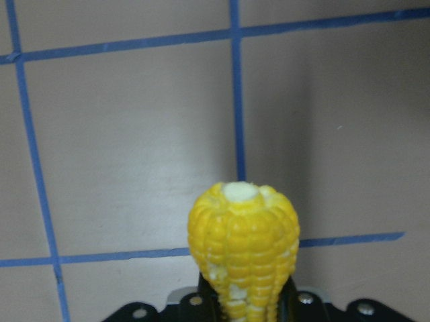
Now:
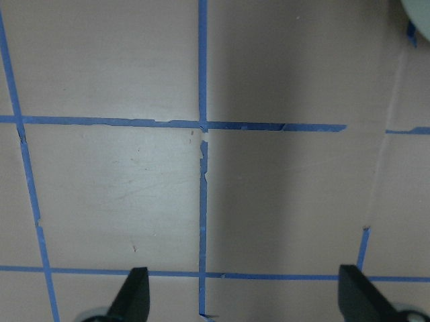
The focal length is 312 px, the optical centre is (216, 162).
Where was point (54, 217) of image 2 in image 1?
out of view
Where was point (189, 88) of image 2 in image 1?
hidden
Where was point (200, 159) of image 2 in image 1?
hidden
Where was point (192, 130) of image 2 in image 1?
hidden
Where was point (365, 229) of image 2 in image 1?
out of view
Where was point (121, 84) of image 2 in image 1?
[159, 215]
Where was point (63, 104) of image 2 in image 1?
[100, 241]
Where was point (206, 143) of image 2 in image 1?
hidden
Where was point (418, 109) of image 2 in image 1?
out of view
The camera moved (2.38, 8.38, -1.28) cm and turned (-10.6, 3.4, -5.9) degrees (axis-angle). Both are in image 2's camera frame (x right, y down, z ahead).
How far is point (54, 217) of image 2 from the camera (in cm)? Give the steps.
In image 1: out of view, so can't triangulate
Estimated depth ≈ 45.1 cm
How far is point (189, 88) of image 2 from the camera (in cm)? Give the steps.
In image 1: hidden, so can't triangulate
Estimated depth ≈ 38.8 cm
